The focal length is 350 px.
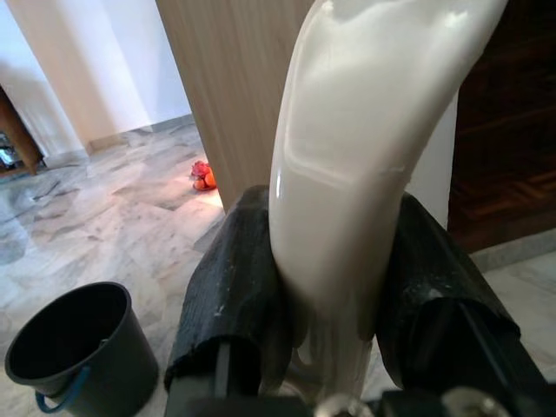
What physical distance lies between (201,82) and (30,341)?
825 millimetres

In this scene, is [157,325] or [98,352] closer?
[98,352]

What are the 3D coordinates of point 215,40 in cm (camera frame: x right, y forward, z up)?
(-18.2, 100.3, 46.6)

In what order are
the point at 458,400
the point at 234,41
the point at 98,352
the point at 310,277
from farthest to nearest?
the point at 234,41
the point at 98,352
the point at 458,400
the point at 310,277

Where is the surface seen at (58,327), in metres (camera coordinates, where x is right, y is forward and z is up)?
(-0.591, 0.935, -0.334)

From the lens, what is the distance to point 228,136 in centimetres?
115.8

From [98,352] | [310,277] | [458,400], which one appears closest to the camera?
[310,277]

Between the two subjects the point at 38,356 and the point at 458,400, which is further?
the point at 38,356

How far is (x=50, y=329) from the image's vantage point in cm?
91.8

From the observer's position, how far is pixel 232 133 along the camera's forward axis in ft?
3.78

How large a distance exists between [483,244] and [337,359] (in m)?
1.04

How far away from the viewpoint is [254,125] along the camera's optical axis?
45.29 inches

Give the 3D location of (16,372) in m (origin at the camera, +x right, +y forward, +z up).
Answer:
(-0.596, 0.794, -0.382)

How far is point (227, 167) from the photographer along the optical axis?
121.2 cm

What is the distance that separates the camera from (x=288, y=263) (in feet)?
0.20

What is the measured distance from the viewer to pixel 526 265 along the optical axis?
102.5 centimetres

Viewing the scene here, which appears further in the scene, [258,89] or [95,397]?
[258,89]

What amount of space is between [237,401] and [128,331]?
888mm

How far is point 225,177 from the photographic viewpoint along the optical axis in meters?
1.23

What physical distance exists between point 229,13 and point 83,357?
104.6cm

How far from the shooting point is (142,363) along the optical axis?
0.90m

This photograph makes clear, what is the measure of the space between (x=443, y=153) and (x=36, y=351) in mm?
1099

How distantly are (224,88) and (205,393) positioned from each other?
1.08 m
